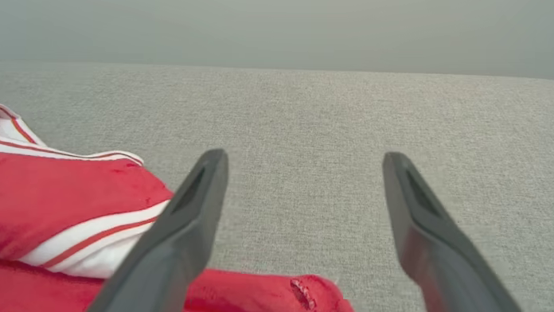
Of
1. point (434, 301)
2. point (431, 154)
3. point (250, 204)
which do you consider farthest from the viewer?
point (431, 154)

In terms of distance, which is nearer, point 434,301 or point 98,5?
point 434,301

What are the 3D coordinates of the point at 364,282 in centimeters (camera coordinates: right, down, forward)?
(5.0, 7.3, 22.7)

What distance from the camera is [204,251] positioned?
8.8 centimetres

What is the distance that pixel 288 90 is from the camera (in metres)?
0.40

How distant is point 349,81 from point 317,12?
0.741 feet

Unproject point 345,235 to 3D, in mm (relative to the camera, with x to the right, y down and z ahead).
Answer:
(44, 51, 251)

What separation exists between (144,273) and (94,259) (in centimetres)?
14.6

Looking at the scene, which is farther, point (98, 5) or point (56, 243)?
point (98, 5)

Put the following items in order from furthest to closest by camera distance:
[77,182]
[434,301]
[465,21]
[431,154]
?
[465,21]
[431,154]
[77,182]
[434,301]

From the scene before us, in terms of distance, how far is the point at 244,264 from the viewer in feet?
0.78

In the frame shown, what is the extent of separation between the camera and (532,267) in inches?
9.18

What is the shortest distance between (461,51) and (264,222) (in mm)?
503

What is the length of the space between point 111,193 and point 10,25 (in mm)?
663

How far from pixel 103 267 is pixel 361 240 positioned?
0.15 metres

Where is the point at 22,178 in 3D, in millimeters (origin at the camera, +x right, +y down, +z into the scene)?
(-148, 13, 232)

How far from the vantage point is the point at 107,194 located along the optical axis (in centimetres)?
23.0

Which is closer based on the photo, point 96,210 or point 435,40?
point 96,210

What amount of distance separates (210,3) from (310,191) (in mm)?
448

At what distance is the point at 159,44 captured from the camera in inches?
26.69

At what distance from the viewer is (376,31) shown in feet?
1.97

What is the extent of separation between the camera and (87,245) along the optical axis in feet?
0.66

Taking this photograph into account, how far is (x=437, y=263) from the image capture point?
0.07 meters
